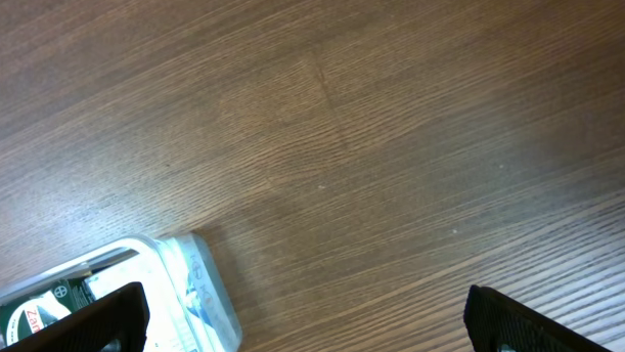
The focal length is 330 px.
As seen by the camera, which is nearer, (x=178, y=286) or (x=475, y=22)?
(x=178, y=286)

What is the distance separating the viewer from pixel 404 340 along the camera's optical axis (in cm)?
28.4

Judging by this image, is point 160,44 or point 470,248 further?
point 160,44

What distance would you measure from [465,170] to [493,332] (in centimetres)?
22.5

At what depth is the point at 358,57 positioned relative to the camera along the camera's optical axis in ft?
0.969

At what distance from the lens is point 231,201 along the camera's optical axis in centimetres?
29.9

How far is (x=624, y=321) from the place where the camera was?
0.272m

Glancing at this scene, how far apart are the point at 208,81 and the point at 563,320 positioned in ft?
1.224

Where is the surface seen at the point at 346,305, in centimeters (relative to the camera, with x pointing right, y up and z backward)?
(3.0, -11.3, -28.9)

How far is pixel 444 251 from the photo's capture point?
11.19 inches

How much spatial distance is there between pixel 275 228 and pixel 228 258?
5.0 centimetres

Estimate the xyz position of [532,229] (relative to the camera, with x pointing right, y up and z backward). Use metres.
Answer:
(0.188, -0.046, -0.280)

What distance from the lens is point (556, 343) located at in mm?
63

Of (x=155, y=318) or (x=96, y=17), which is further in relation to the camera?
(x=96, y=17)

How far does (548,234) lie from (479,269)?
6.6cm

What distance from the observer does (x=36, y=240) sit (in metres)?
0.311

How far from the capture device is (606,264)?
274mm

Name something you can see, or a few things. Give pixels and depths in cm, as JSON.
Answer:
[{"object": "container", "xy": [201, 296], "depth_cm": 26.1}]
